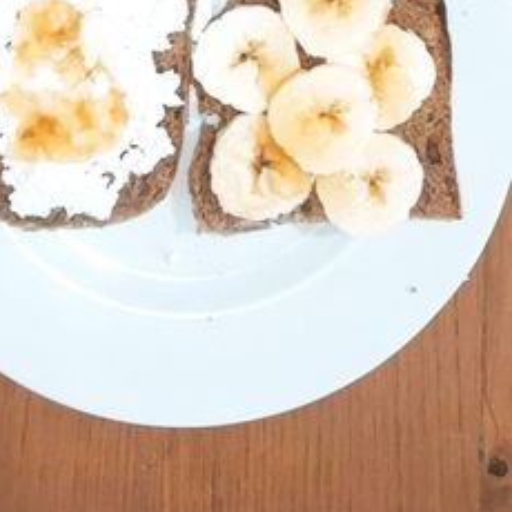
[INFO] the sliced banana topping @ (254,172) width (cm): 3.2
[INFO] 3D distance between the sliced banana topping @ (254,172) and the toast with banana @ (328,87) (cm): 3.5
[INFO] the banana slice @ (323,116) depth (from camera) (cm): 68.1
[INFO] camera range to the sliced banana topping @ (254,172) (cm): 68.7
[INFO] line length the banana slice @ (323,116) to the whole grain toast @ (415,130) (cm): 3.5
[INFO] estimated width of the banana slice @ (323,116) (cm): 3.4
